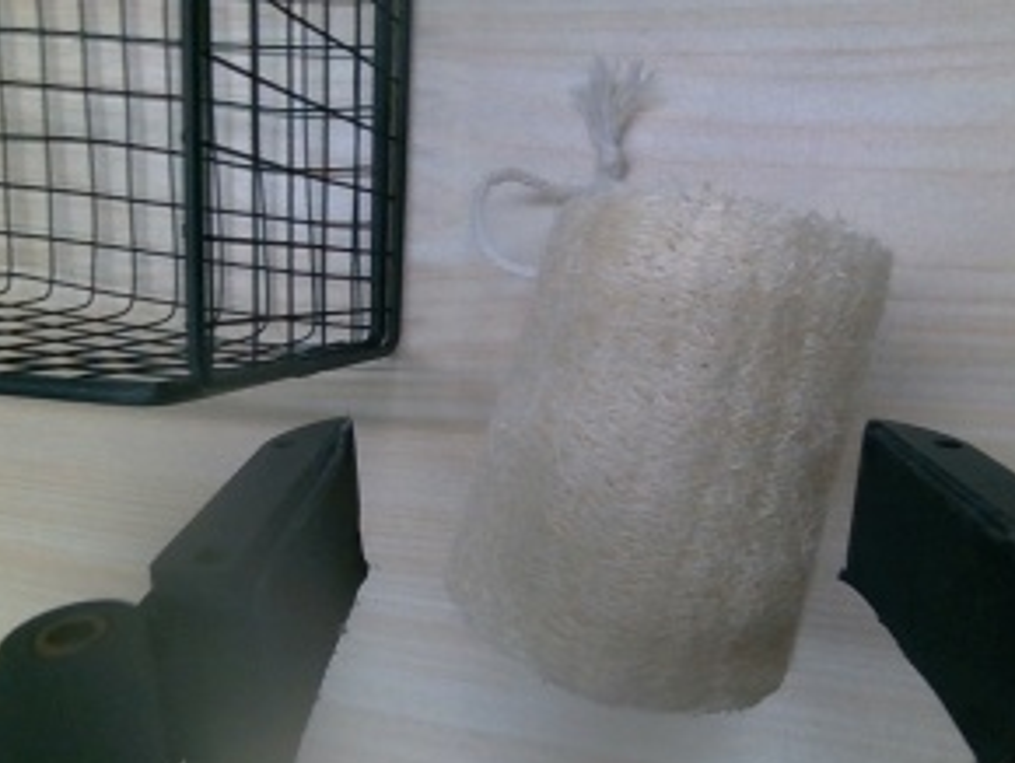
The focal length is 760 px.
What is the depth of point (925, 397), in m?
0.16
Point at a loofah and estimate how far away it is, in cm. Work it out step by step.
Location: (673, 463)
Endpoints: (588, 698), (720, 194)
Size in pixels = sqrt((720 - 588)**2 + (698 - 194)**2) = 521 px
True size ~ 7.8 cm
Distance = focal length * true size / size in pixels = 760 * 7.8 / 521 = 11.4 cm
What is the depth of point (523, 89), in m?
0.17
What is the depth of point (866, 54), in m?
0.15
